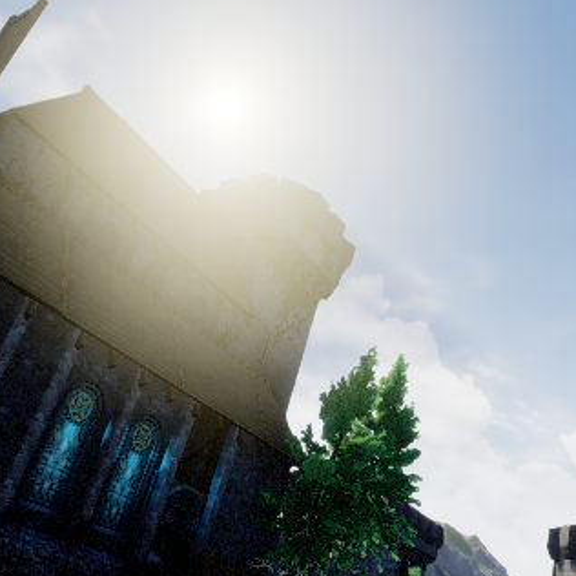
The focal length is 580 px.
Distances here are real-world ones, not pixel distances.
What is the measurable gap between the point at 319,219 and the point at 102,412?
1894 cm

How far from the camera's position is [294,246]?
3287cm

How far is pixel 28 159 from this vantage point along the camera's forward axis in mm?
19885

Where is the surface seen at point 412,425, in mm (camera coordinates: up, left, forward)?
(-6863, -6100, 30591)

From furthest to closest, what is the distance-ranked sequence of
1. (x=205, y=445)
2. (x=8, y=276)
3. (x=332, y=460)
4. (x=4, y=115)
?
1. (x=332, y=460)
2. (x=205, y=445)
3. (x=4, y=115)
4. (x=8, y=276)

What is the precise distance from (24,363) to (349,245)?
79.1 feet

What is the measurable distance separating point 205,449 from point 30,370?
28.3 feet

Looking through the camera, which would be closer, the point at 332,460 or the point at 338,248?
the point at 332,460

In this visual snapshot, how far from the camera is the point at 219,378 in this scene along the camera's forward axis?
80.7 feet

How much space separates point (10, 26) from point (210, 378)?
1647 centimetres

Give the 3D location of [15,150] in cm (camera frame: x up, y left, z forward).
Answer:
(487, 966, 1948)

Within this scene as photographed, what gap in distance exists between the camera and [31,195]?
788 inches

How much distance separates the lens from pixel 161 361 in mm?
21019

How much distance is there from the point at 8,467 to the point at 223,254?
1667 cm

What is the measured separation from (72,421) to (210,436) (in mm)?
6688

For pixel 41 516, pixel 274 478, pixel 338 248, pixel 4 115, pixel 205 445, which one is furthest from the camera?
pixel 338 248

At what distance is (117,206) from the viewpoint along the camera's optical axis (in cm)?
2323

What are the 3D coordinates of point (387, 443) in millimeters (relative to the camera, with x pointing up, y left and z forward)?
(-7431, -4611, 29106)

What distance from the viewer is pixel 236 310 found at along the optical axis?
93.5 ft

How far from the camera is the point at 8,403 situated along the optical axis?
53.3 ft

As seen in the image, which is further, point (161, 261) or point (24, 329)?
point (161, 261)

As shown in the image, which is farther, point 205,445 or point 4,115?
point 205,445

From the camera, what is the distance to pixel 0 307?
1604 cm
